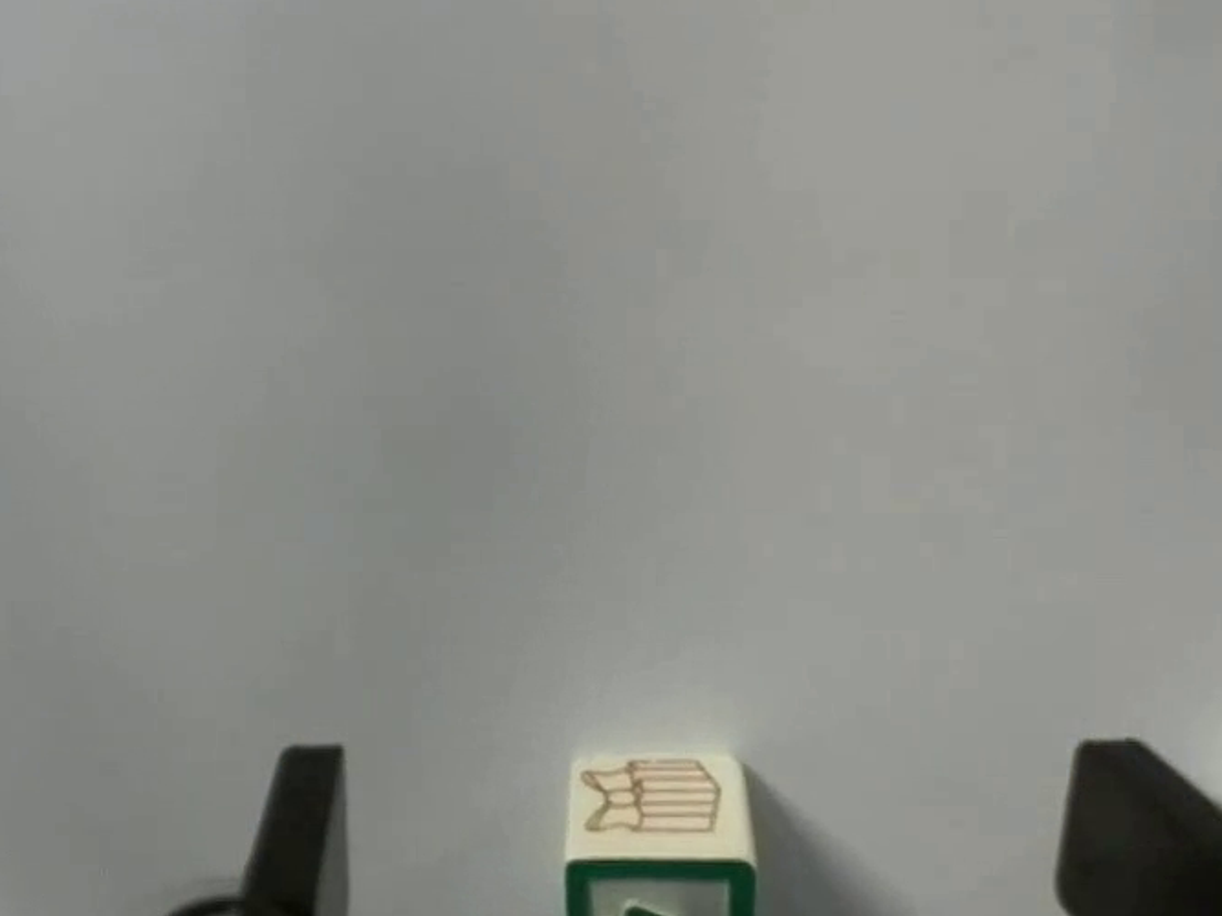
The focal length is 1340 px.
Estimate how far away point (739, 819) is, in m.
0.211
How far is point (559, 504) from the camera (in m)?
0.214
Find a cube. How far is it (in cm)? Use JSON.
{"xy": [658, 828], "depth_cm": 21.0}
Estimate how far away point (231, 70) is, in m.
0.191
